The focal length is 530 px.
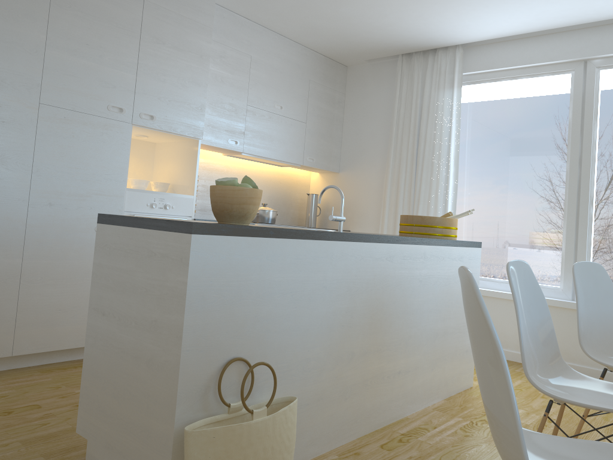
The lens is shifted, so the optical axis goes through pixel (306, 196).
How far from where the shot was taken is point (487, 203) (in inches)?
184

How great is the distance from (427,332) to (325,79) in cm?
317

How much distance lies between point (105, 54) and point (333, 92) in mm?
2670

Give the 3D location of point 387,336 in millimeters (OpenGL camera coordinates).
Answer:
(405, -701, -2647)

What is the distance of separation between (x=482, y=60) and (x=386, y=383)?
3209mm

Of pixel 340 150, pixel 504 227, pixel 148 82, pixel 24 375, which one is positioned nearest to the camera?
pixel 24 375

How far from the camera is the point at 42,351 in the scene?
3.12 m

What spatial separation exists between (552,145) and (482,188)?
0.68m

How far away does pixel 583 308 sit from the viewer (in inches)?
98.3

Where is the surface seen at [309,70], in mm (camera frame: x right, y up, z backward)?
(33, 1239, -5230)

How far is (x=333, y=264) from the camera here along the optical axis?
2.29 meters

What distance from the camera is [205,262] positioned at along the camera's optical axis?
175cm

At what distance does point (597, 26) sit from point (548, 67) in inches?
17.9

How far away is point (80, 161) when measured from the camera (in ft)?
10.7

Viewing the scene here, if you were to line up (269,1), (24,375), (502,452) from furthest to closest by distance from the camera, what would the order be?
(269,1)
(24,375)
(502,452)

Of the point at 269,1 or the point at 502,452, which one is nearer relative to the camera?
the point at 502,452

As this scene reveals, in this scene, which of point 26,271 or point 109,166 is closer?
point 26,271

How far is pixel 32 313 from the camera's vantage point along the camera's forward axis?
121 inches

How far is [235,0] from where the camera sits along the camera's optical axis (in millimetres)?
4212

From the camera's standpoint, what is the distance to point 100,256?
2055mm

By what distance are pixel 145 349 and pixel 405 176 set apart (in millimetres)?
3638

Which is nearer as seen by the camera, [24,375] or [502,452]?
[502,452]

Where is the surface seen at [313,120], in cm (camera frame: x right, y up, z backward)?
(7, 76, -530)
